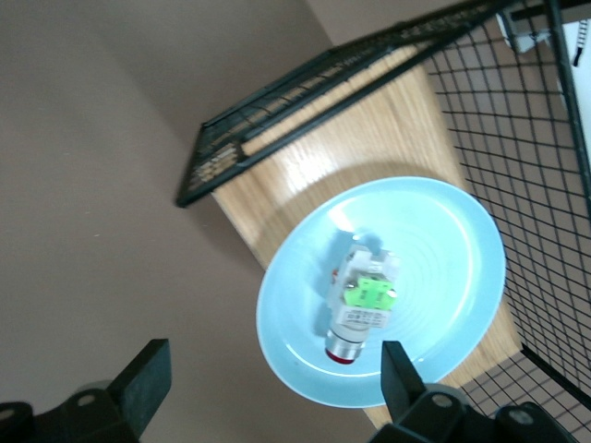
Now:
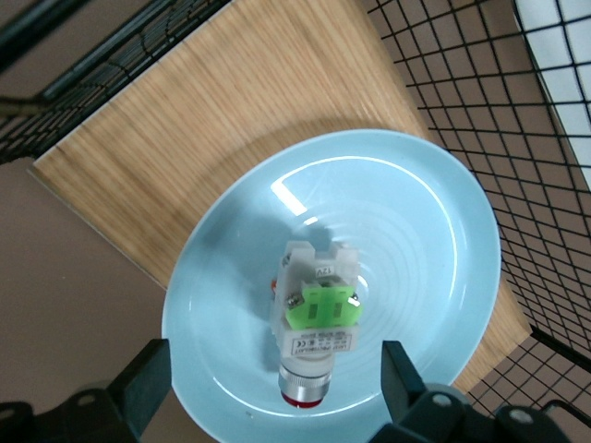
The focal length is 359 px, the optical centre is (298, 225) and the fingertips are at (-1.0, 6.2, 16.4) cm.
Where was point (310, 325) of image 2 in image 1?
[359, 304]
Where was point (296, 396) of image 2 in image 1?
[337, 353]
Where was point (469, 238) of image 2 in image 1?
[482, 264]
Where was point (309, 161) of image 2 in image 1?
[377, 191]
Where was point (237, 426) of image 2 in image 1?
[288, 370]
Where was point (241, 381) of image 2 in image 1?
[296, 339]
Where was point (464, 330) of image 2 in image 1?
[467, 333]
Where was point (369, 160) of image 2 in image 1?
[419, 196]
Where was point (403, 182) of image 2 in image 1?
[440, 215]
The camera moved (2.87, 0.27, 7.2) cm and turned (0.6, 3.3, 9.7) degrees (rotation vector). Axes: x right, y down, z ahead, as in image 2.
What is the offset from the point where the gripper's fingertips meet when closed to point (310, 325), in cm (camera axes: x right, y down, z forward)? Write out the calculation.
In image 1: (359, 304)
Lens distortion: small
Corrected for the turn = (359, 304) rotated by (-0.6, -3.3, -9.7) degrees = (351, 298)
Shift in x = 351 - 310 = 41 px
Pixels from centre = 351 - 298 = 53 px
Depth = (focal length * move right - pixels from centre * move ahead) / shift = (359 * 2.87 - 53 * 7.2) / 41 = (1030.33 - 381.6) / 41 = 648.73 / 41 = 15.8 cm
Right of the camera = (x - centre x) * depth / focal length = (310 - 298) * 15.8 / 359 = 0.5 cm
Down from the camera = (y - centre y) * depth / focal length = (325 - 225) * 15.8 / 359 = 4.4 cm
From the fingertips = (right, down, depth) - fingertips = (0.5, 4.4, 15.8) - (-1.0, 6.2, 16.4) = (1.5, -1.8, -0.6) cm
Between the fingers? no
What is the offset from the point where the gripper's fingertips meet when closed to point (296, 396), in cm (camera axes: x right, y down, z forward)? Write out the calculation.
In image 1: (337, 353)
Lens distortion: small
Corrected for the turn = (337, 353) rotated by (-0.6, -3.3, -9.7) degrees = (338, 350)
Shift in y = 350 - 396 = -46 px
Pixels from centre = 350 - 225 = 125 px
Depth = (focal length * move down - pixels from centre * move ahead) / shift = (359 * 0.27 - 125 * 7.2) / (-46) = (96.93 - 900) / (-46) = -803.07 / (-46) = 17.5 cm
Right of the camera = (x - centre x) * depth / focal length = (296 - 298) * 17.5 / 359 = -0.1 cm
Down from the camera = (y - centre y) * depth / focal length = (396 - 225) * 17.5 / 359 = 8.3 cm
From the fingertips = (right, down, depth) - fingertips = (-0.1, 8.3, 17.5) - (-1.0, 6.2, 16.4) = (0.9, 2.1, 1.1) cm
Between the fingers? no
